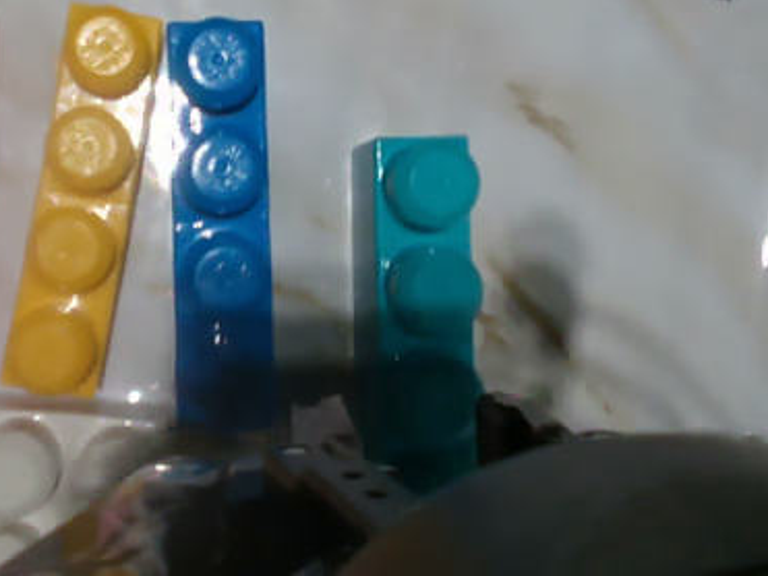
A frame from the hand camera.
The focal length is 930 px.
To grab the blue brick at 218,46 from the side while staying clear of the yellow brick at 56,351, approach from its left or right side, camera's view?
Right

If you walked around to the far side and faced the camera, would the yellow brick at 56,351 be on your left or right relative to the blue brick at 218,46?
Right

